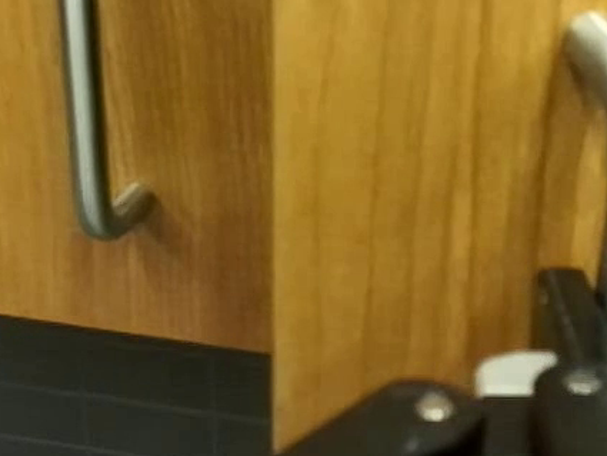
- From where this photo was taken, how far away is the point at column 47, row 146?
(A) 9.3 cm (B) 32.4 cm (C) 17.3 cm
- B
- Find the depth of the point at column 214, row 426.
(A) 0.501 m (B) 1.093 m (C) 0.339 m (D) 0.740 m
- D
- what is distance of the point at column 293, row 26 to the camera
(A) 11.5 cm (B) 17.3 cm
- B
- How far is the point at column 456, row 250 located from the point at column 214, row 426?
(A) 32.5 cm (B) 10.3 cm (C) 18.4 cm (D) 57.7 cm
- D
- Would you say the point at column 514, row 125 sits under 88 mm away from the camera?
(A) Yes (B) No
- B
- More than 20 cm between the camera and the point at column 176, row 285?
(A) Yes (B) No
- A
